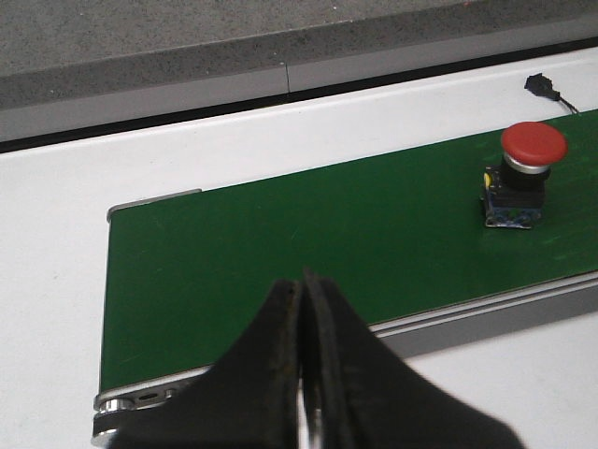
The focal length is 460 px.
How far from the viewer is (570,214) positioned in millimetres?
342

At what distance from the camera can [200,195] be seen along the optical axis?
0.384 m

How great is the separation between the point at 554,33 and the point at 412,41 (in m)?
0.195

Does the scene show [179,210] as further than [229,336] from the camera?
Yes

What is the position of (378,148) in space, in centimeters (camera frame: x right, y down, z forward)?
(8.6, -6.1, 50.1)

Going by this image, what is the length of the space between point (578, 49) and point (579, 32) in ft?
0.072

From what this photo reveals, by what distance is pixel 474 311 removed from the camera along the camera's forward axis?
1.028ft

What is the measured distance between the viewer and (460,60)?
578 mm

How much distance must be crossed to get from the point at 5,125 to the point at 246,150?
276mm

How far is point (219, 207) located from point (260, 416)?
32.1cm

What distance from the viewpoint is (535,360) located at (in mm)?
345

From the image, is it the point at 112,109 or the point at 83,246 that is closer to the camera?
the point at 83,246

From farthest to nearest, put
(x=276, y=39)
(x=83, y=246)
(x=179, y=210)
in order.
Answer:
(x=276, y=39) → (x=83, y=246) → (x=179, y=210)

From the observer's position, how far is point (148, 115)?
0.549m

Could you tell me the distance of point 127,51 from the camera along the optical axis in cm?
48.3

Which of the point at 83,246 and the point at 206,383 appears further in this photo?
the point at 83,246

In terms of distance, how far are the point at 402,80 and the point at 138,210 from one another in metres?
0.362

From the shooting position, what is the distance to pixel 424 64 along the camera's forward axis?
0.571m

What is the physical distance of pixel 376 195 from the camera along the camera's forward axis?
0.371m

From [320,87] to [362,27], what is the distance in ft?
0.297

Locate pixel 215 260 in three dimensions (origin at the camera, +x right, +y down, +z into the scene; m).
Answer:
(-0.063, 0.042, 0.342)

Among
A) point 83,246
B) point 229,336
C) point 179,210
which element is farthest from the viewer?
point 83,246

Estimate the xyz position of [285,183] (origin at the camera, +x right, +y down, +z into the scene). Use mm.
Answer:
(-12, -17, 386)
